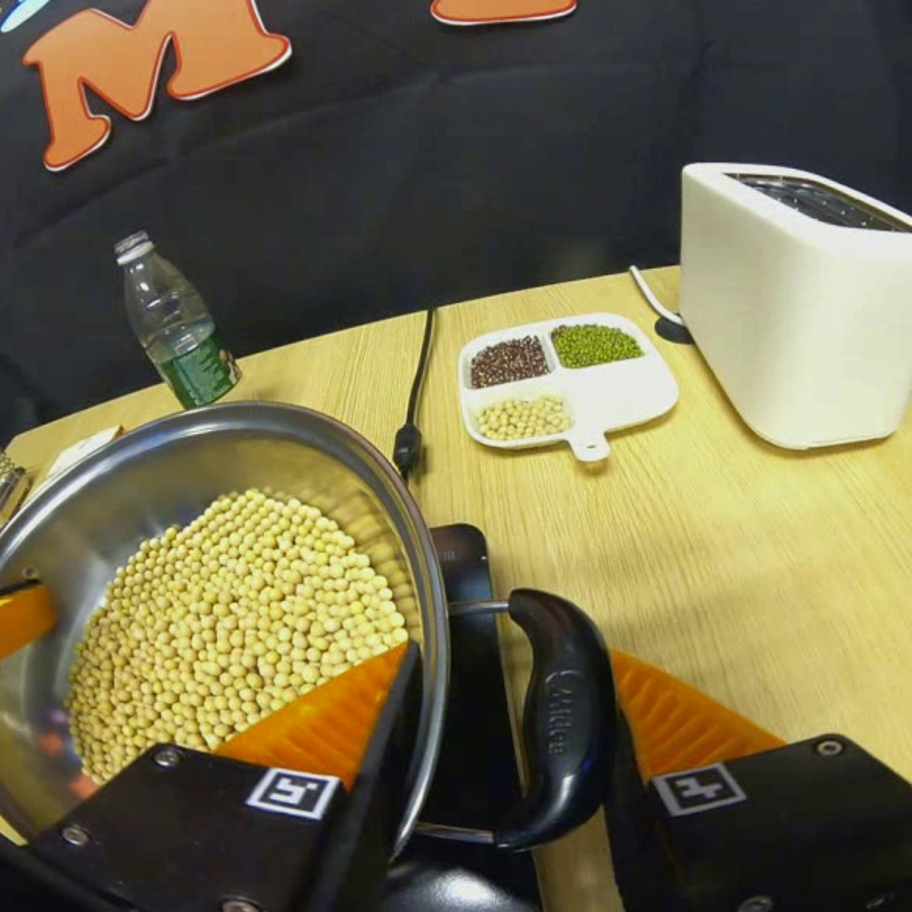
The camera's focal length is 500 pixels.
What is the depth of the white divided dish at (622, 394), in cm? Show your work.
Real size ≈ 16.9 cm
Edges: (461, 407), (671, 375)
Size in the image = √((671 - 461)² + (407 - 375)²) = 212 px
Distance = focal length × real size / size in the image = 500 × 16.9 / 212 = 39.9 cm
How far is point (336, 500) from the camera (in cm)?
20.6
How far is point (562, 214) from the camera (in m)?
0.520
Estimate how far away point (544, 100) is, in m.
0.396
